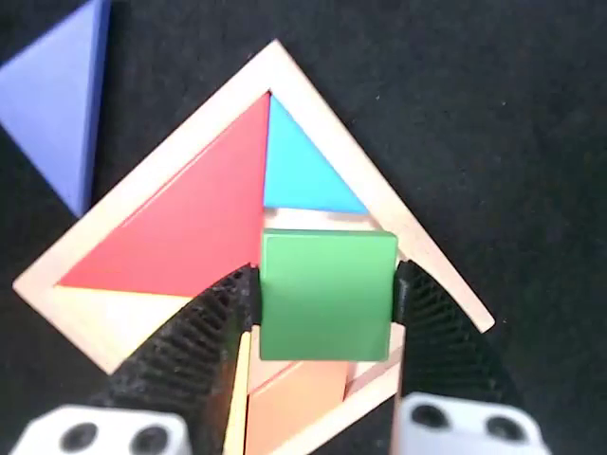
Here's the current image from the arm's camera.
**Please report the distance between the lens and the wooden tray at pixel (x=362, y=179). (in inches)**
5.6 inches

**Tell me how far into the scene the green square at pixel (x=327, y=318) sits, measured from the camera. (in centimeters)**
12.8 centimeters

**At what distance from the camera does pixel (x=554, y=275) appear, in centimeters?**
15.8 centimeters

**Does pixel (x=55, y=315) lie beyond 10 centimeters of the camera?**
yes

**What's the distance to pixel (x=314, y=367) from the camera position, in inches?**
6.3 inches

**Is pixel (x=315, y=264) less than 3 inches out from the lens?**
no

